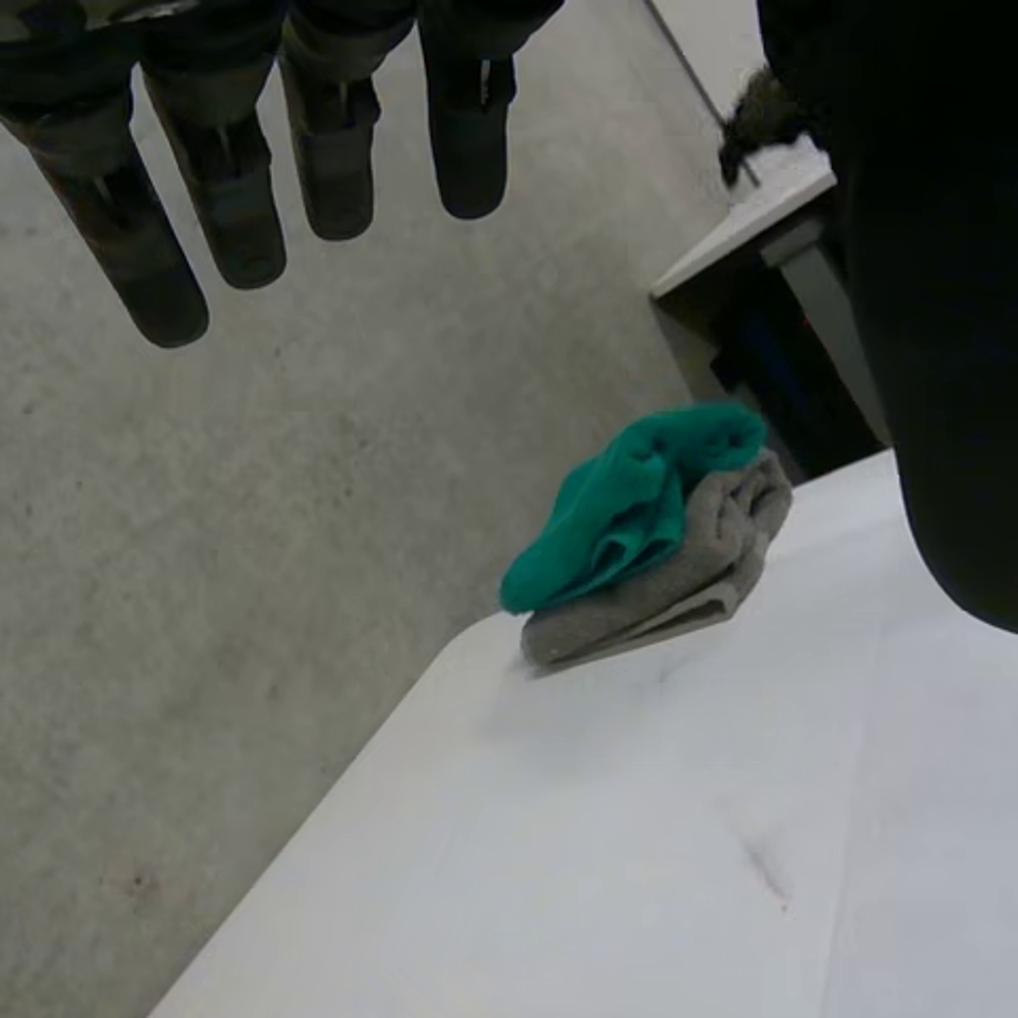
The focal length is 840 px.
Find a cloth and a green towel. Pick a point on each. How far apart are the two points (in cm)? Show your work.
Cloth: pixel (739, 507), depth ~ 62.9 cm
Green towel: pixel (616, 520), depth ~ 59.0 cm
Difference across the image ~ 9.9 cm
Depth difference = 62.9 - 59.0 = 3.9 cm
Distance = sqrt(difference across the image**2 + depth difference**2) = sqrt(9.9**2 + 3.9**2) = 10.6 cm
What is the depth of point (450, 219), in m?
1.303
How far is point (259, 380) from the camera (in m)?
0.926
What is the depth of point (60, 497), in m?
0.724
